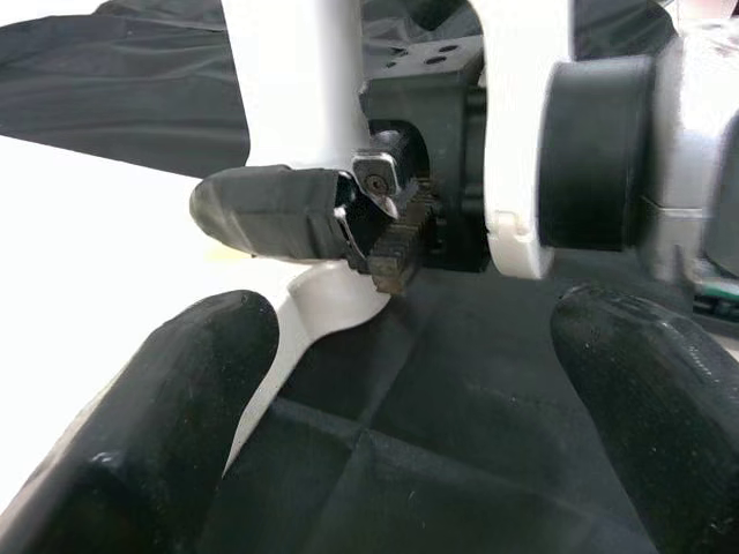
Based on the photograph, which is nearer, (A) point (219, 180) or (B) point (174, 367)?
(B) point (174, 367)

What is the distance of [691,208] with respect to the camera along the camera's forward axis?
81 mm

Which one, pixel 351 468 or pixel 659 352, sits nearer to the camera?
pixel 659 352

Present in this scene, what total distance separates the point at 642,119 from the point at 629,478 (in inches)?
2.45

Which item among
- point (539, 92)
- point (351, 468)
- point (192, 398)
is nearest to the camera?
point (192, 398)

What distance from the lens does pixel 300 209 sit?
11.6 centimetres

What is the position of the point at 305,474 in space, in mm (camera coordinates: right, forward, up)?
(-19, 131, -55)

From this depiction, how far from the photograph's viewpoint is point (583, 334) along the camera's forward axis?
0.087m

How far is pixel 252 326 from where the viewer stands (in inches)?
3.51

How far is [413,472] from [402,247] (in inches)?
2.63

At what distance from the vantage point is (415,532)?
117mm

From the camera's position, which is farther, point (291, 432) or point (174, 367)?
point (291, 432)

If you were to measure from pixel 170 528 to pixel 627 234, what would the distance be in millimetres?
91

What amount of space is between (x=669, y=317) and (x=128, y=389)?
7.9 cm

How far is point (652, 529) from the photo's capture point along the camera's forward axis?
0.069 meters

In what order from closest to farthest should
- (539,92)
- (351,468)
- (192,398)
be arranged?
1. (192,398)
2. (539,92)
3. (351,468)

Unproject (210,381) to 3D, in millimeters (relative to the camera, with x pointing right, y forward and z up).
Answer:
(-24, 70, -16)

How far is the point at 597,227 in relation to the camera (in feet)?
0.299

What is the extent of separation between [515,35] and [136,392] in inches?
3.47

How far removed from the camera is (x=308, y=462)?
134mm

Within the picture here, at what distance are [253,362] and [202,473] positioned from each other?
0.081 feet

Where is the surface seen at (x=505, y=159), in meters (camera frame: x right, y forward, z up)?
(0.026, 0.092, 0.023)

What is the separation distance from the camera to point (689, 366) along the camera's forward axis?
0.205ft
